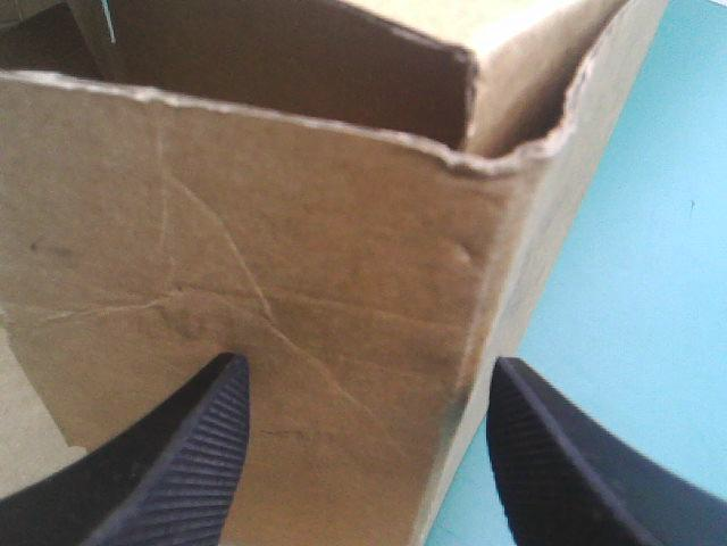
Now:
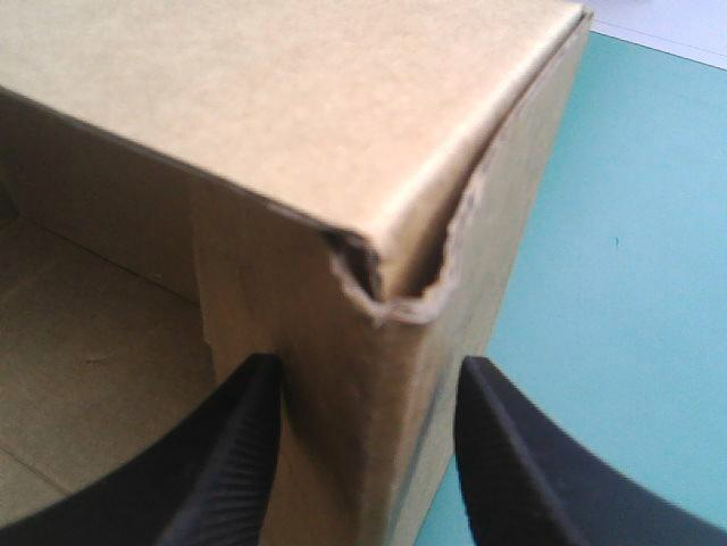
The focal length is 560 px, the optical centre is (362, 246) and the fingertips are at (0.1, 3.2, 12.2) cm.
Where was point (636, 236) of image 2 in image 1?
[714, 200]
